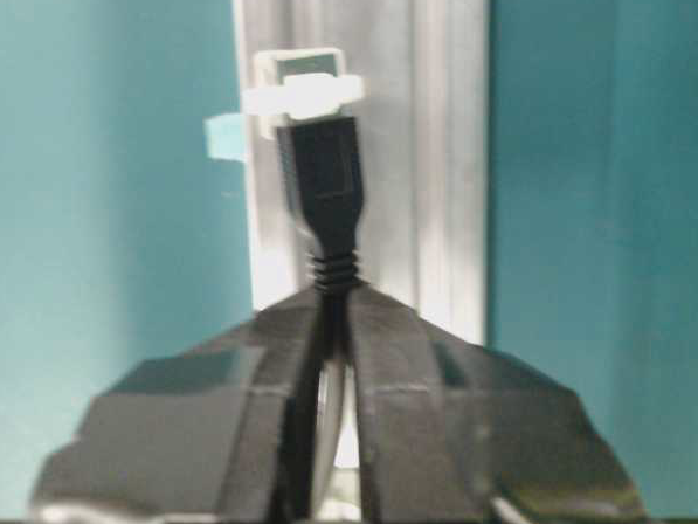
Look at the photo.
Q: Estimate the distance from the camera to the spot at (118, 9). In cm, please. Roughly is fine.
A: approx. 20 centimeters
Q: Find the depth of the spot at (686, 274). In cm, please. Roughly is fine.
A: approx. 23 centimeters
Q: What is the distance between the camera and the rail located at (446, 160)? In cm, please. Roughly is fine.
A: approx. 19 centimeters
Q: From where this photo was taken, how far away is the spot at (629, 66)? In cm, please. Roughly is fine.
A: approx. 21 centimeters
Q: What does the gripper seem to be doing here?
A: It seems to be lining up a cable's connector with a small pale socket, either to plug it in or having just pulled it out.
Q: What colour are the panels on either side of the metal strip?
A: Teal blue-green
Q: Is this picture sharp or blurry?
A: It's rather blurry, with soft edges and some washed-out bright areas.
